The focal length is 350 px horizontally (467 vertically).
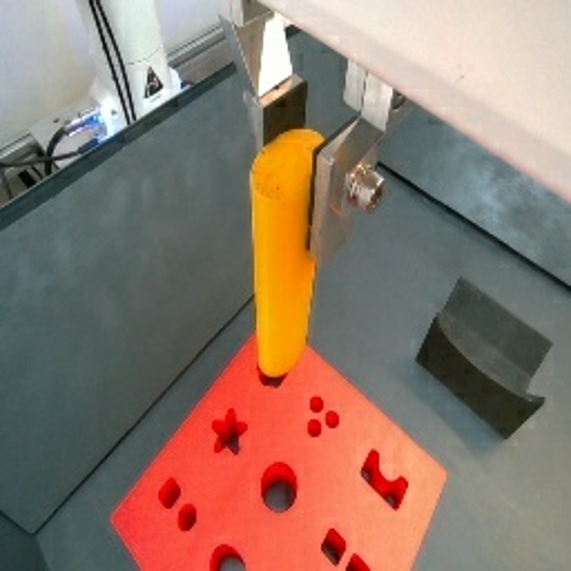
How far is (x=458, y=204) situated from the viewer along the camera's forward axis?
1.865 feet

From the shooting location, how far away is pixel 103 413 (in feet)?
1.29

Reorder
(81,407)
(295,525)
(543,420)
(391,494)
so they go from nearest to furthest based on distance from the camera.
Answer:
(295,525) < (391,494) < (81,407) < (543,420)

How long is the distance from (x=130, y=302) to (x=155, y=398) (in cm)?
9.2

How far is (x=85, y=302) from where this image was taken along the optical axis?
382 mm

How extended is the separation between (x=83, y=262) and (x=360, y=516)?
1.133 ft

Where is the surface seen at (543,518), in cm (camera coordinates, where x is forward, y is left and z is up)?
(36.3, -27.7, -18.1)

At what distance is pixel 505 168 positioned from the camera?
0.54 metres

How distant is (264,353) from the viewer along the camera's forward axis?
18.8cm

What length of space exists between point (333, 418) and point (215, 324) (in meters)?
0.18

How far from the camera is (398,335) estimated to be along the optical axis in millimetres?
469

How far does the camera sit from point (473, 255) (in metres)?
0.54

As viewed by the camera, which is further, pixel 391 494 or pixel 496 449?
pixel 496 449

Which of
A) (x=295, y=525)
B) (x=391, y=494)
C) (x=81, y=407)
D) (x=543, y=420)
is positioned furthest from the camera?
(x=543, y=420)

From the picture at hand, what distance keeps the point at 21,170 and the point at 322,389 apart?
634 millimetres

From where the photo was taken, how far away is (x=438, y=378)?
0.44 metres

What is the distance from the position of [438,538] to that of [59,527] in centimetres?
39.5

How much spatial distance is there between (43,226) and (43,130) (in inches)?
17.27

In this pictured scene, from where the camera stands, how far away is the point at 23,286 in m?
0.35

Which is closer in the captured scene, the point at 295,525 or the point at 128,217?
the point at 295,525

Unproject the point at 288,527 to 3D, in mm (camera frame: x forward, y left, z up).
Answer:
(316, -9, -164)

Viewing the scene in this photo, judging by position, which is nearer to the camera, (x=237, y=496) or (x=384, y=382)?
(x=237, y=496)

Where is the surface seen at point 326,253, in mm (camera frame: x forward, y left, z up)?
(132, -18, 10)
